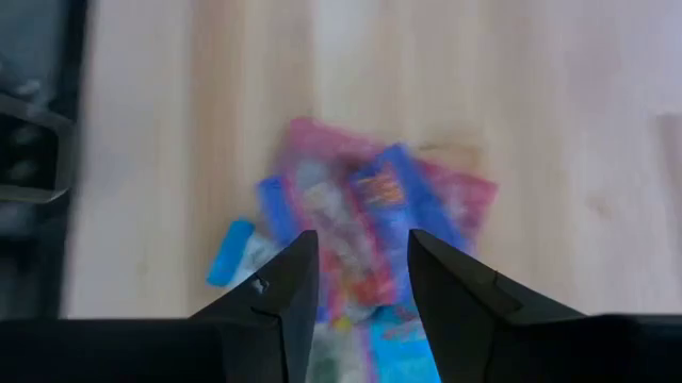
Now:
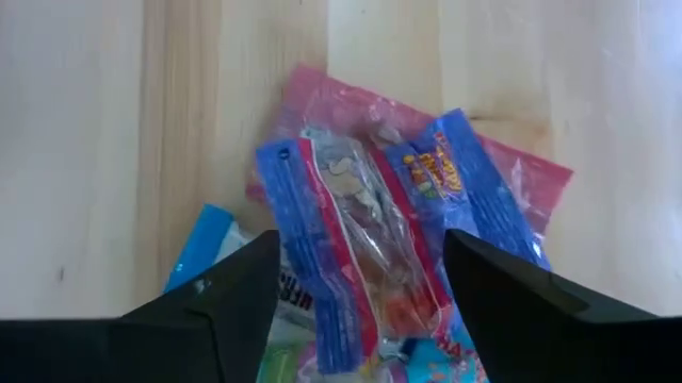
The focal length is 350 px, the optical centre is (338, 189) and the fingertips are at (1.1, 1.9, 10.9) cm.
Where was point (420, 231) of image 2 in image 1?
[372, 231]
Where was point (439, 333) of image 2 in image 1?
[387, 301]
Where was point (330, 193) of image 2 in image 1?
[305, 210]
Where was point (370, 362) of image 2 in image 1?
[341, 321]
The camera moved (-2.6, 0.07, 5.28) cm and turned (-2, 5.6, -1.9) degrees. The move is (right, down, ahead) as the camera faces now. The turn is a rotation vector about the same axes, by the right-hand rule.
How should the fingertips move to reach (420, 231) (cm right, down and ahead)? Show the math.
Match in image 1: (372, 231)
Lens distortion: small
Corrected for the turn = (372, 231) rotated by (2, -5.6, 1.9) degrees = (336, 219)
Disparity in x = 336 - 420 = -84 px
Pixels from centre = 336 - 338 = -2 px
Depth = (focal length * move right - pixels from centre * move ahead) / disparity = (350 * (-2.6) - (-2) * 5.28) / (-84) = (-910 - (-10.56)) / (-84) = -899.44 / (-84) = 10.7 cm
Right of the camera = (x - centre x) * depth / focal length = (420 - 338) * 10.7 / 350 = 2.5 cm
Down from the camera = (y - centre y) * depth / focal length = (231 - 189) * 10.7 / 350 = 1.3 cm
Offset = (right, down, depth) - fingertips = (2.5, 1.3, 10.7) - (1.1, 1.9, 10.9) = (1.4, -0.6, -0.2) cm
Between the fingers? yes
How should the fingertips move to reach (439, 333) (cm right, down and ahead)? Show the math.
Match in image 1: (387, 301)
Lens distortion: small
Corrected for the turn = (387, 301) rotated by (2, -5.6, 1.9) degrees = (349, 288)
Disparity in x = 349 - 439 = -90 px
Pixels from centre = 349 - 338 = 11 px
Depth = (focal length * move right - pixels from centre * move ahead) / disparity = (350 * (-2.6) - 11 * 5.28) / (-90) = (-910 - 58.08) / (-90) = -968.08 / (-90) = 10.8 cm
Right of the camera = (x - centre x) * depth / focal length = (439 - 338) * 10.8 / 350 = 3.1 cm
Down from the camera = (y - centre y) * depth / focal length = (333 - 189) * 10.8 / 350 = 4.4 cm
Offset = (right, down, depth) - fingertips = (3.1, 4.4, 10.8) - (1.1, 1.9, 10.9) = (2.0, 2.5, -0.1) cm
Between the fingers? no
